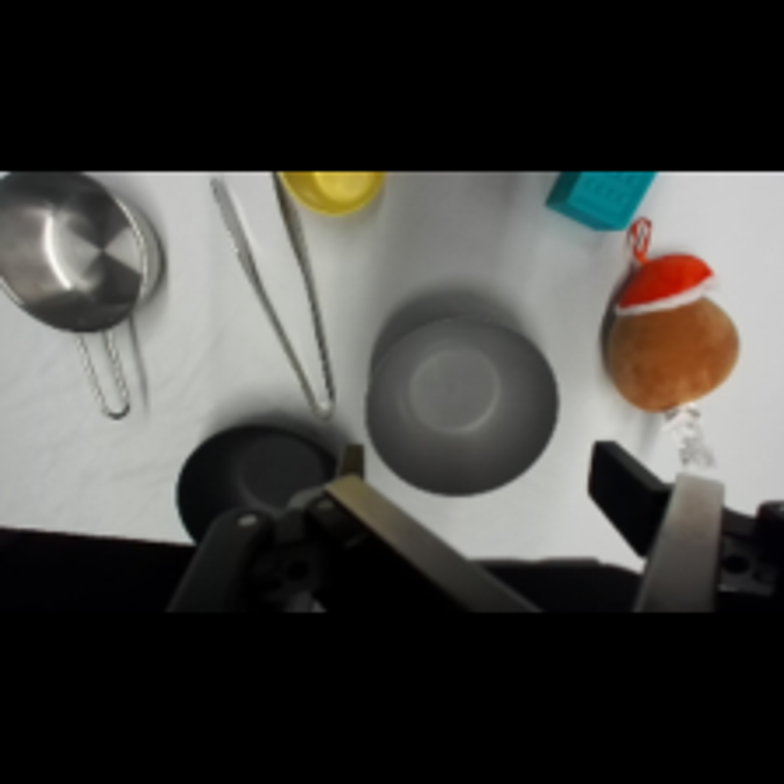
**Splitting the image down the middle and listing items per half, on which half's list, right or left, does the blue cube at (596, 201) not appear?**
left

**To put the yellow cup on the opposite side of the blue cube at (596, 201) in the camera's view, should it be moved right or left?**
right

